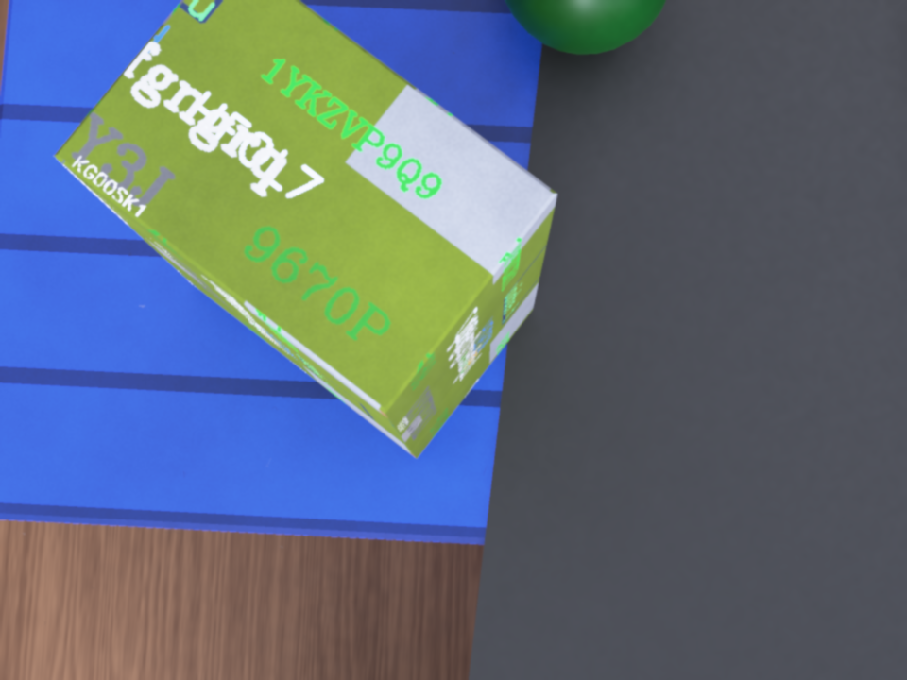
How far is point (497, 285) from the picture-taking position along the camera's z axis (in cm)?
36.7

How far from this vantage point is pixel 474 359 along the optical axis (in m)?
0.45

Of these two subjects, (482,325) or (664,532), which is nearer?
(482,325)

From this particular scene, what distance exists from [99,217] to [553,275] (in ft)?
0.50

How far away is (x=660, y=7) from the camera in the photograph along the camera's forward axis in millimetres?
496

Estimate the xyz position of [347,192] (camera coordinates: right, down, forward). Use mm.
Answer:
(-24, -33, 348)

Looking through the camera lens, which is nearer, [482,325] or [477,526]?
[482,325]

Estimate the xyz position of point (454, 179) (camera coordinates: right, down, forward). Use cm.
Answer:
(0.0, -3.6, 34.8)

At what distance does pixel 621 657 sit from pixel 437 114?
22.2cm

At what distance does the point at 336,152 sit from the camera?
0.35m

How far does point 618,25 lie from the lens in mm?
488

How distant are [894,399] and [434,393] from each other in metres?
0.18

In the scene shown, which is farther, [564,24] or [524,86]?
[524,86]

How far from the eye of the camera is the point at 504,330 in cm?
47.2

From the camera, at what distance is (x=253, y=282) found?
345 millimetres

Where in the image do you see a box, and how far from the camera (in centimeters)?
(321, 204), 34.8 centimeters

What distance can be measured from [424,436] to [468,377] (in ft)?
0.08

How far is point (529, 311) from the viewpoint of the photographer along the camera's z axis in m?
0.51
